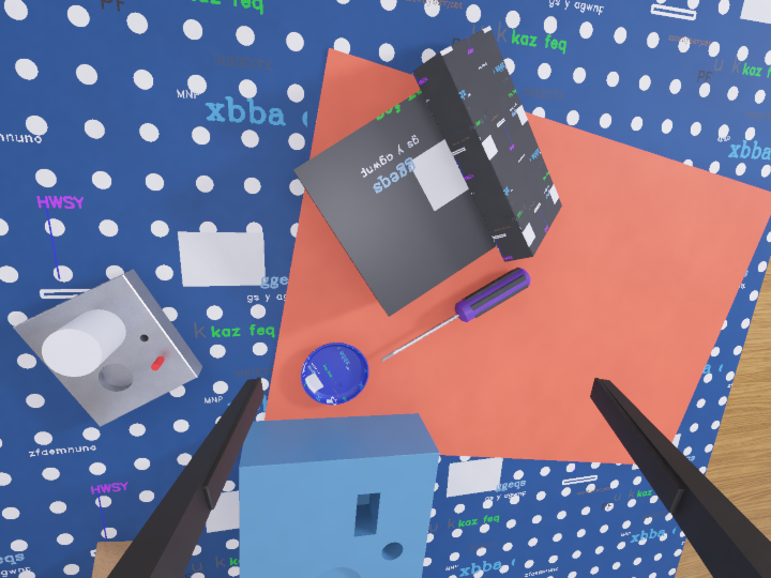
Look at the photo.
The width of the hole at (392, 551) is 1.7 centimeters.
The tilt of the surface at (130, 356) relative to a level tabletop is 0 deg.
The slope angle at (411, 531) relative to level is 0 deg.
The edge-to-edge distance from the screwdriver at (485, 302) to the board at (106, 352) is 13.1 centimeters.
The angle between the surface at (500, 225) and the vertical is 37 deg.
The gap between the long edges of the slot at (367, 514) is 1.7 centimeters.
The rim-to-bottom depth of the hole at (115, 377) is 0.7 centimeters.
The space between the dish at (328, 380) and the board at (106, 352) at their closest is 7.0 centimeters.
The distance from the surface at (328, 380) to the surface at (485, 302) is 13.7 centimeters.
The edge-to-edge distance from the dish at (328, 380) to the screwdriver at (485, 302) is 1.1 centimeters.
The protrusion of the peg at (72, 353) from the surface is 3.4 centimeters.
